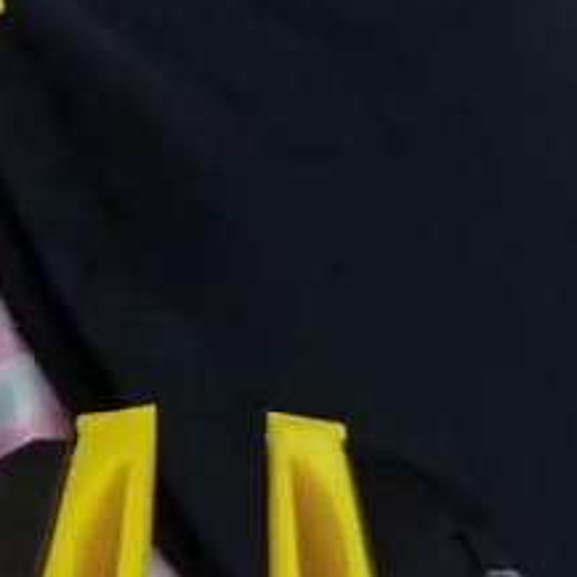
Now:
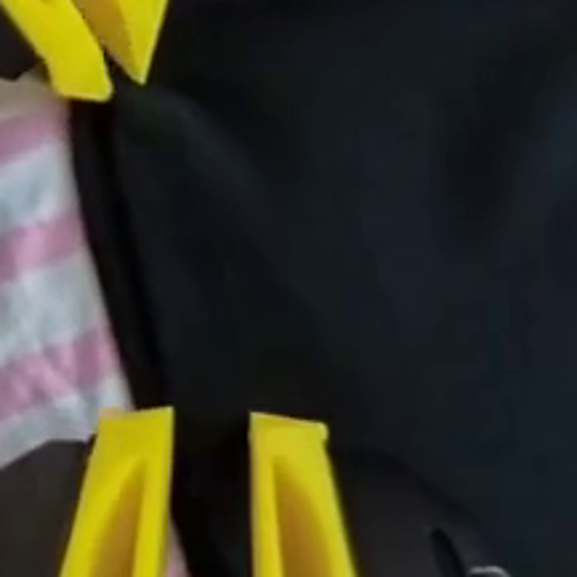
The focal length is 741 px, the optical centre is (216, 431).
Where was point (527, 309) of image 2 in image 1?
out of view
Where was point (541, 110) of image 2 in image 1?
out of view
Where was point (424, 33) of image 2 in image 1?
out of view
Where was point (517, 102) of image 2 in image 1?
out of view
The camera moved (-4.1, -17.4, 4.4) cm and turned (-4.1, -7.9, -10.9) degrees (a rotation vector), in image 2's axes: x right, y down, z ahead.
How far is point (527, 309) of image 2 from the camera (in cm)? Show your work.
Same point in image 1: out of view, so can't triangulate
Estimated depth ≈ 20.5 cm
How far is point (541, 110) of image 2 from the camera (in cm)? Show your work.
Same point in image 1: out of view, so can't triangulate
Estimated depth ≈ 20.8 cm
